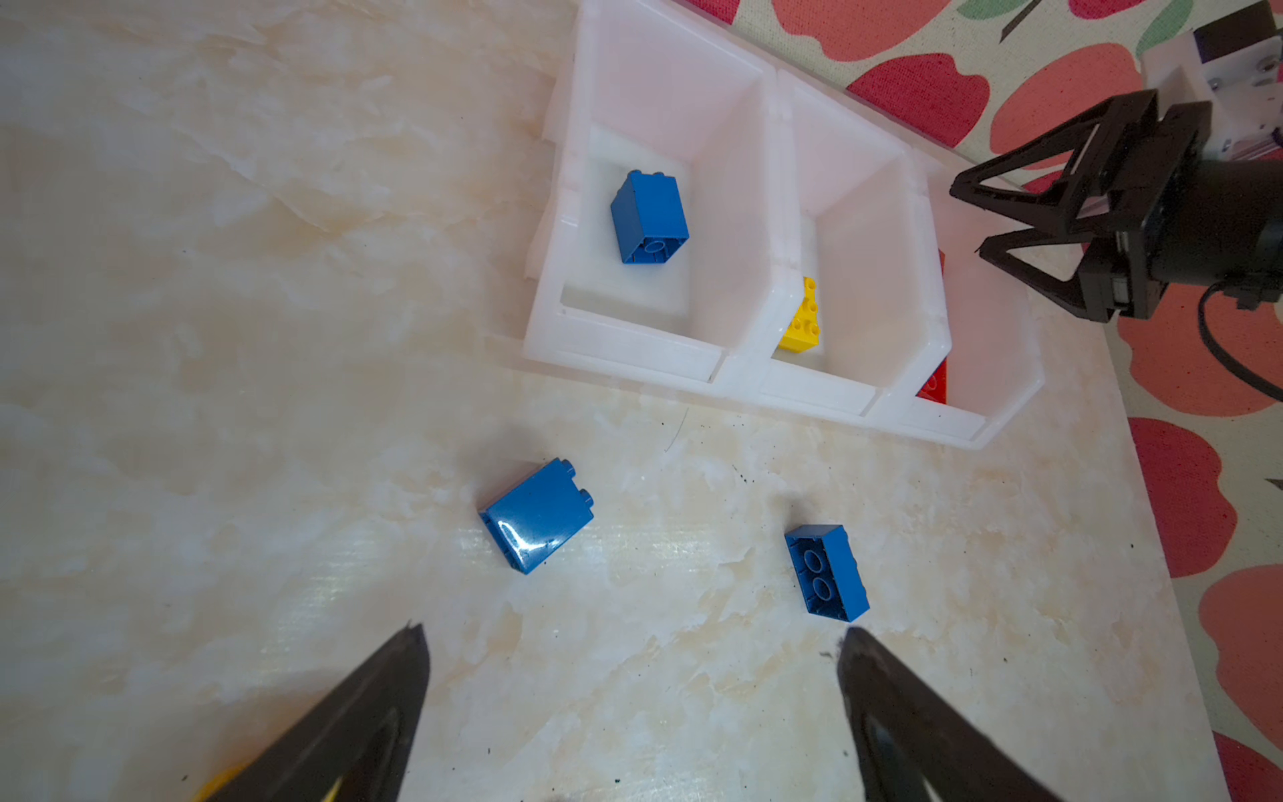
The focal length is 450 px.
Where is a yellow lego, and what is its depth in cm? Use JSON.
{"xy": [799, 341], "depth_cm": 31.0}
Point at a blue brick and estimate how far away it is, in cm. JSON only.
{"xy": [826, 569], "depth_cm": 27.5}
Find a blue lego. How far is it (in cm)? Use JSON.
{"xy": [541, 510], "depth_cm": 20.0}
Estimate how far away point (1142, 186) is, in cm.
22.5
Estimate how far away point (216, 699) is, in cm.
16.6
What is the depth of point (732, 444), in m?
0.291
